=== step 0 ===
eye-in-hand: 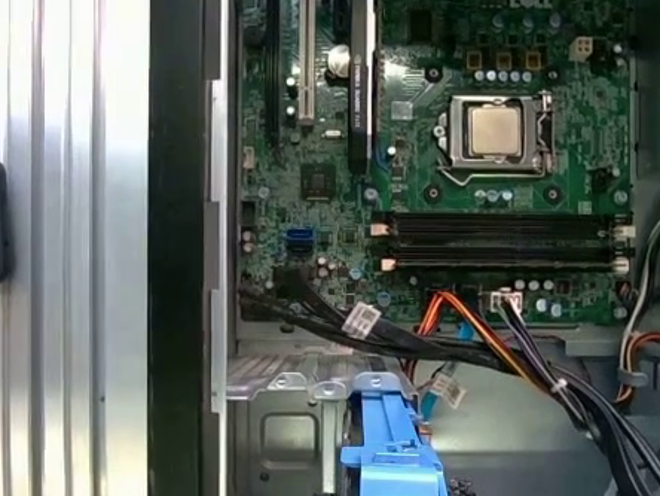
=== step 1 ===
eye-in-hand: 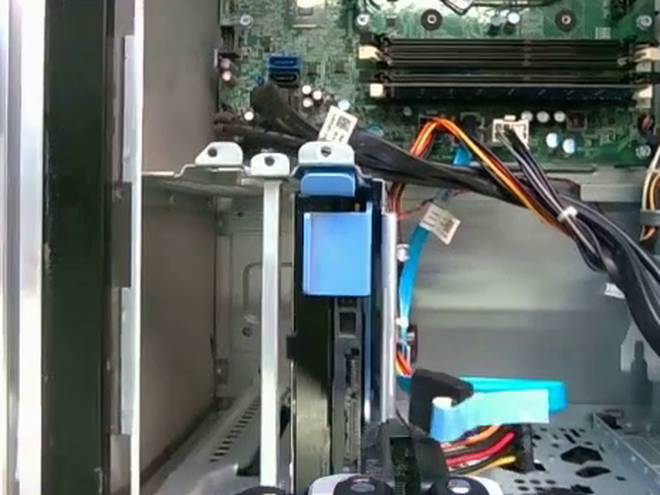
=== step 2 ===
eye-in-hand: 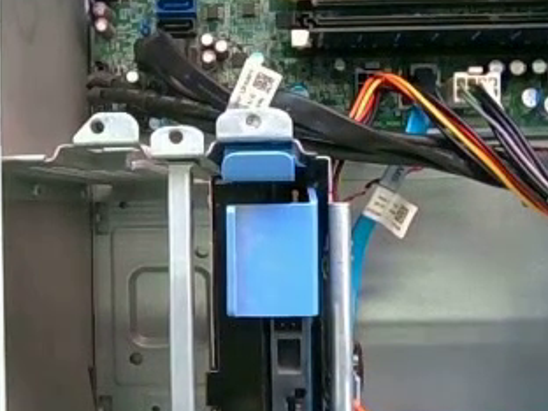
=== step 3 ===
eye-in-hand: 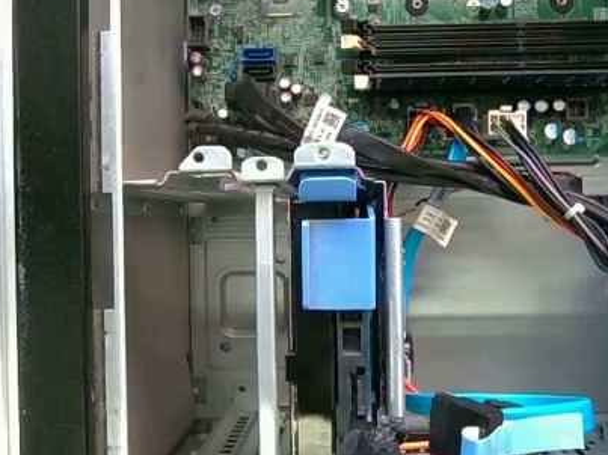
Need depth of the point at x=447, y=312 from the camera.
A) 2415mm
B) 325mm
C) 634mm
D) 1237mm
B) 325mm
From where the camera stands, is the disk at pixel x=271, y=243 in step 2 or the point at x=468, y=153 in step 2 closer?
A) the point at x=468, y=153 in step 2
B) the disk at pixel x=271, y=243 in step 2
B) the disk at pixel x=271, y=243 in step 2
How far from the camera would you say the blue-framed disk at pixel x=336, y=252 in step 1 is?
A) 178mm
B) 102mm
A) 178mm
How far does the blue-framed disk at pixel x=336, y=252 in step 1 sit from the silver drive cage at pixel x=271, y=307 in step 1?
28mm.
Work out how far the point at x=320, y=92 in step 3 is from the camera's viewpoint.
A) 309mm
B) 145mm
A) 309mm
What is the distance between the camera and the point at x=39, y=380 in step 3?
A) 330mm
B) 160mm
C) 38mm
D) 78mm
B) 160mm
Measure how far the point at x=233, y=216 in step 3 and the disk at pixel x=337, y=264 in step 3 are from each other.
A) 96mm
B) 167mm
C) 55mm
B) 167mm
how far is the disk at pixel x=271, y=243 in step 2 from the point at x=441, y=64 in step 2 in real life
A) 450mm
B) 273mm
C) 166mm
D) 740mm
C) 166mm
